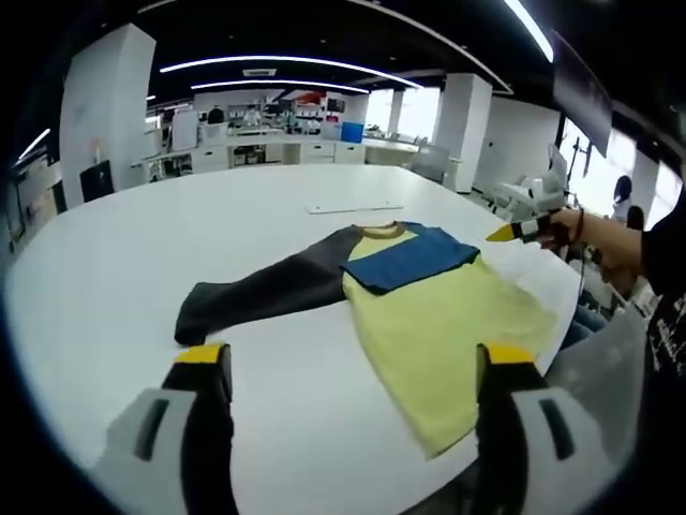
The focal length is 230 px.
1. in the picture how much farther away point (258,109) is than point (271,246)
426.0 centimeters
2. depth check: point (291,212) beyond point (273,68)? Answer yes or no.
no
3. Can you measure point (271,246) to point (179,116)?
221.7 centimeters
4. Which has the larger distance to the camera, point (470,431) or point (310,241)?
point (310,241)
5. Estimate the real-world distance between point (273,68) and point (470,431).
643.9 centimeters
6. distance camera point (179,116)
139.2 centimeters
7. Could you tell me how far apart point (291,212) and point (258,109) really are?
595.0 centimeters
